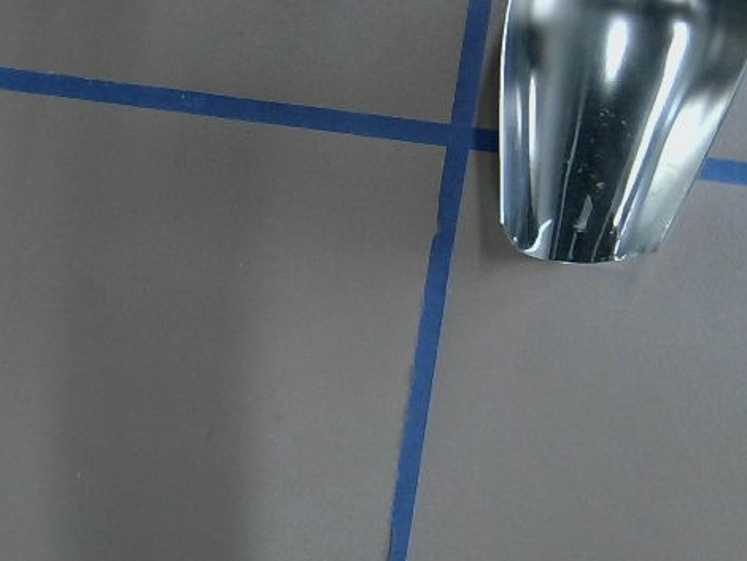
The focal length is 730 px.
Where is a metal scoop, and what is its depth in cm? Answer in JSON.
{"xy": [622, 77], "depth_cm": 29.4}
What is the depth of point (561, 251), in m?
0.316
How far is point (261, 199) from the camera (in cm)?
33.4
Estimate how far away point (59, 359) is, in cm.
34.3
